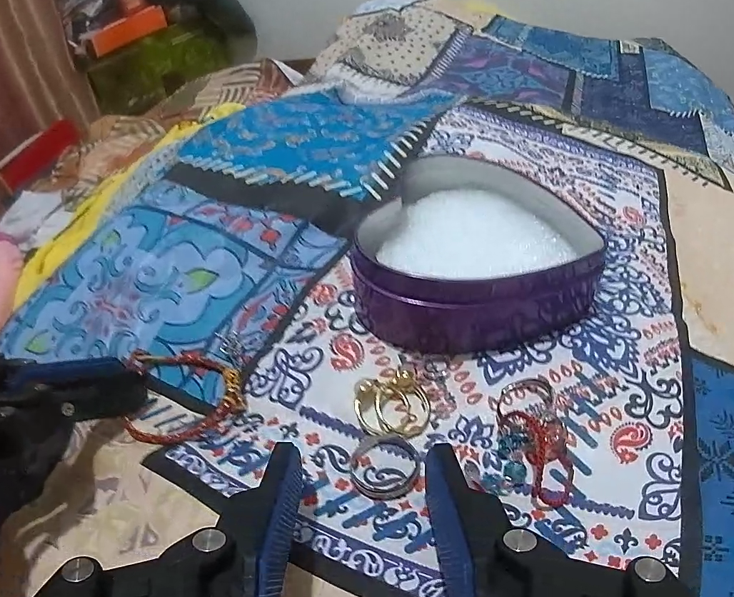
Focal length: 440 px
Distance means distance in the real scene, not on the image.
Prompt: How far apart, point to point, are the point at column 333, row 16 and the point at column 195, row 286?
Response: 162.4 centimetres.

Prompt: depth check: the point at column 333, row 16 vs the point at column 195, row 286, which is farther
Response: The point at column 333, row 16.

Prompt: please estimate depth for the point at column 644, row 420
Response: 12.7 centimetres.

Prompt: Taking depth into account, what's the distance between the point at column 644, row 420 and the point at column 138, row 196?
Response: 30.2 centimetres.

